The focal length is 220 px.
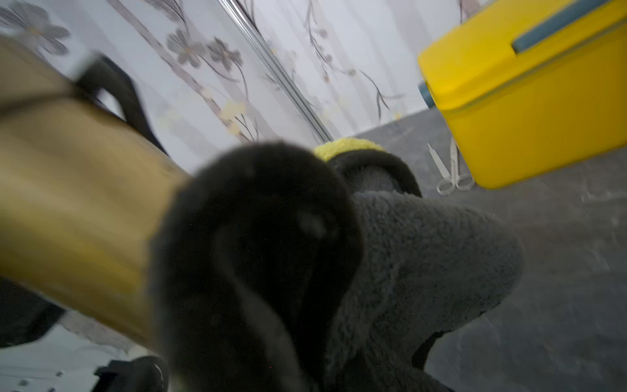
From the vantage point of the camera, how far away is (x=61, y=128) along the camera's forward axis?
82 millimetres

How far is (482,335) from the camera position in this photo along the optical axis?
0.203m

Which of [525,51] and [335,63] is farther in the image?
[335,63]

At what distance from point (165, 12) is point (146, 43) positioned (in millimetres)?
102

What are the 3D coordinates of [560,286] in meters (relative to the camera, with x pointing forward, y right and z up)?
(0.191, 0.210, -0.078)

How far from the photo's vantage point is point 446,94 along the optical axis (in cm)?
23.7

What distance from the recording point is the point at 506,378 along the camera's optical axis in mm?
176

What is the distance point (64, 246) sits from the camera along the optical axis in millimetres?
70

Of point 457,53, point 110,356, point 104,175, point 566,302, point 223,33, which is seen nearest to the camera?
point 104,175

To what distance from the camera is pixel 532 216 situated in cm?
24.0

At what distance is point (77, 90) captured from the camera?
0.300ft

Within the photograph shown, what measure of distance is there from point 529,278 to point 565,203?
90 mm

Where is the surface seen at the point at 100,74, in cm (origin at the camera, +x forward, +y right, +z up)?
(9.6, -9.5, 4.7)

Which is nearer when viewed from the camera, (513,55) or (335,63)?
(513,55)

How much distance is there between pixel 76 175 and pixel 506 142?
0.340 meters

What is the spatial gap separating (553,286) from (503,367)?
80mm

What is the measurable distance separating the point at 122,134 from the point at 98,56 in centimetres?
3.4

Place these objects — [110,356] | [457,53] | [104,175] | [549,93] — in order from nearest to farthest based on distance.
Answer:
[104,175]
[549,93]
[457,53]
[110,356]

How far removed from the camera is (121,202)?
0.265ft

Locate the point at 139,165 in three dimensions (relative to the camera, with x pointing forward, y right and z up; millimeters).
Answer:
(91, -74, 10)

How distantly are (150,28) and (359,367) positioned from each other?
83.2 cm

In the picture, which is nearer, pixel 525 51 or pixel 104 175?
pixel 104 175

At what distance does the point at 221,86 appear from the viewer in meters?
0.692
